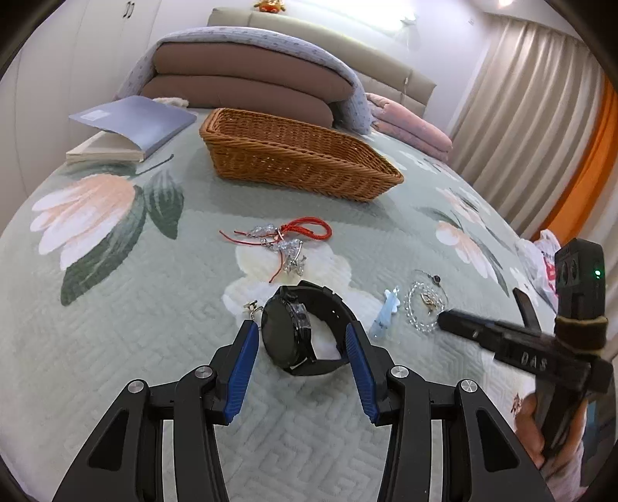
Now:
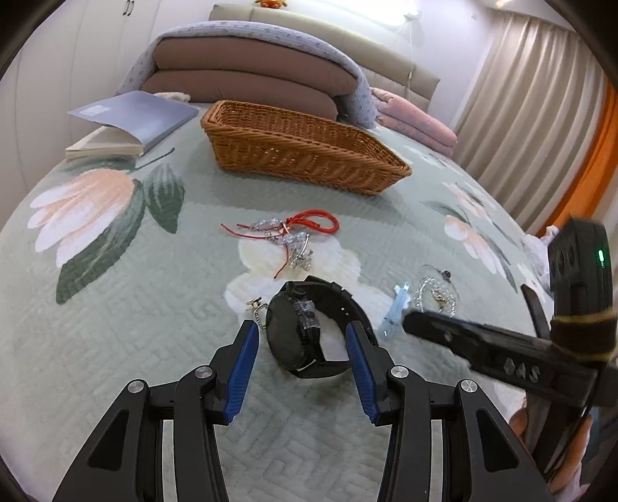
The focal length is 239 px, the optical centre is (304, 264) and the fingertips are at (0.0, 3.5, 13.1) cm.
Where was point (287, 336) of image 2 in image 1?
[282, 336]
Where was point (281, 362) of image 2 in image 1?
[276, 361]
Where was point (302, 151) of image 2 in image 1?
[297, 160]
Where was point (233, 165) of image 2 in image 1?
[230, 172]
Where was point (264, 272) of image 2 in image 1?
[260, 276]
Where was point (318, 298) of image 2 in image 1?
[310, 302]
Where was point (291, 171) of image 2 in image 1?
[286, 179]
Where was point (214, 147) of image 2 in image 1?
[213, 155]
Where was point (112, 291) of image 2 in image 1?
[116, 293]
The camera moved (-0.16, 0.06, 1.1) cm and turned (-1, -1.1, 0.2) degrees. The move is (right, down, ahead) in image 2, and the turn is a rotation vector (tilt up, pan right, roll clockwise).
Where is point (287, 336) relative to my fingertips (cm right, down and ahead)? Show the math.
In image 1: (282, 336)
Lens distortion: small
With the camera's turn undone = (282, 336) rotated by (1, 1.1, -0.2) degrees = (287, 331)
Shift in y = 331 - 336 = -5 px, too small to triangulate
Depth by eye ~ 12.4 cm
Right of the camera ~ -0.9 cm
Down from the camera ~ 3.9 cm
From the fingertips = (right, down, depth) - fingertips = (-0.9, 3.9, 12.4) - (0.0, 3.5, 13.1) = (-0.9, 0.4, -0.7) cm
Is that point where the fingertips would close? yes
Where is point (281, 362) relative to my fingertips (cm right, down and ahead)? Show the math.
In image 1: (276, 361)
Lens distortion: small
With the camera's turn undone = (276, 361) rotated by (1, 1.1, -0.2) degrees = (281, 356)
Shift in y = 356 - 362 = -6 px, too small to triangulate
Depth by eye ~ 13.1 cm
Right of the camera ~ -1.3 cm
Down from the camera ~ 5.7 cm
From the fingertips = (right, down, depth) - fingertips = (-1.3, 5.7, 13.1) - (0.0, 3.5, 13.1) = (-1.3, 2.2, 0.0) cm
Is that point where the fingertips would close? no
